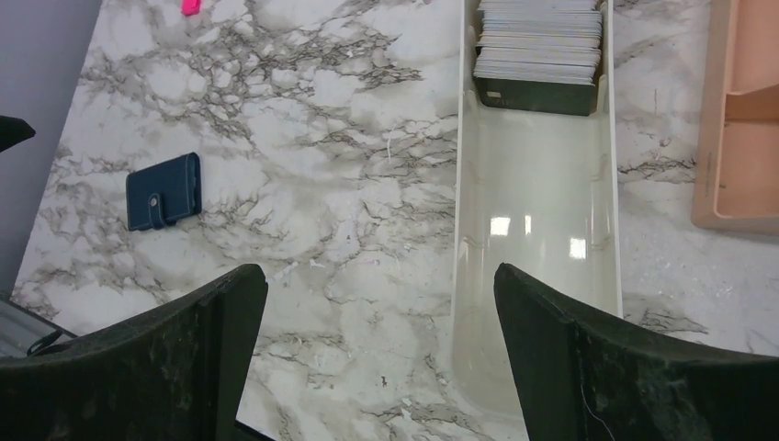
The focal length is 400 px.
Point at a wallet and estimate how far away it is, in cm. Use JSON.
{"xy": [163, 186], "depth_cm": 46.8}
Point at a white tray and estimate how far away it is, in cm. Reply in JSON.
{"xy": [536, 158], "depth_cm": 33.3}
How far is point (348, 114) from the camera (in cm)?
40.9
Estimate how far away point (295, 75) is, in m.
0.443
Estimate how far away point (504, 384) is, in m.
0.317
